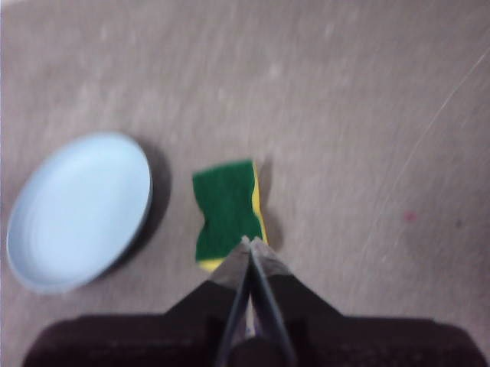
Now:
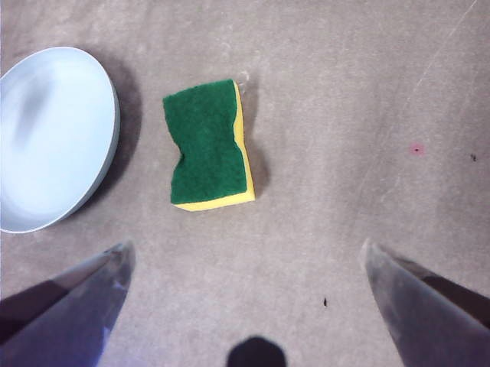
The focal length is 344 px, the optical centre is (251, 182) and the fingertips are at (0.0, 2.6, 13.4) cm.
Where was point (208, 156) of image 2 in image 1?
[230, 223]
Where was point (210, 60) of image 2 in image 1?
[232, 145]
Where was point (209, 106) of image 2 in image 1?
[231, 182]
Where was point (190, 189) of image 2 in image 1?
[213, 249]
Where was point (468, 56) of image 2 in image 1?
[445, 144]
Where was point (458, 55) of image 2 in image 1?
[436, 143]
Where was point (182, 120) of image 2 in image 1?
[208, 193]
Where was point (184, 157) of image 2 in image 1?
[209, 224]
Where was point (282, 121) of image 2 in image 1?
[293, 194]
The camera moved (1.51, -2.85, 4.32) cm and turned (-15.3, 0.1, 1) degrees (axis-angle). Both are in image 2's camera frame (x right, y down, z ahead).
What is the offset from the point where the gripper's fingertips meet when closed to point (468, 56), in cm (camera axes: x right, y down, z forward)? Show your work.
Same point in image 1: (445, 144)
Lens distortion: small
Without the rotation = (445, 144) rotated by (15.3, -0.1, -1) degrees = (456, 42)
Disparity in y = 42 - 56 = -14 px
Pixels from centre = 42 - 182 = -140 px
Depth = (focal length · move down - pixels from centre · move ahead) / disparity = (344 · (-2.85) - (-140) · 4.32) / (-14) = (-980.4 - (-604.8)) / (-14) = -375.6 / (-14) = 26.8 cm
Right of the camera = (x - centre x) · depth / focal length = (468 - 251) · 26.8 / 344 = 16.9 cm
Down from the camera = (y - centre y) · depth / focal length = (56 - 182) · 26.8 / 344 = -9.8 cm
From the fingertips = (right, down, depth) - fingertips = (16.9, -9.8, 26.8) - (0.0, 2.6, 13.4) = (16.9, -12.4, 13.4) cm
Between the fingers? no
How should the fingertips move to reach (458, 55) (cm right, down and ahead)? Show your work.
Same point in image 1: (436, 143)
Lens distortion: small
Without the rotation = (436, 143) rotated by (15.3, -0.1, -1) degrees = (447, 41)
Disparity in y = 41 - 55 = -14 px
Pixels from centre = 41 - 182 = -141 px
Depth = (focal length · move down - pixels from centre · move ahead) / disparity = (344 · (-2.85) - (-141) · 4.32) / (-14) = (-980.4 - (-609.12)) / (-14) = -371.28 / (-14) = 26.5 cm
Right of the camera = (x - centre x) · depth / focal length = (458 - 251) · 26.5 / 344 = 15.9 cm
Down from the camera = (y - centre y) · depth / focal length = (55 - 182) · 26.5 / 344 = -9.8 cm
From the fingertips = (right, down, depth) - fingertips = (15.9, -9.8, 26.5) - (0.0, 2.6, 13.4) = (15.9, -12.4, 13.1) cm
Between the fingers? no
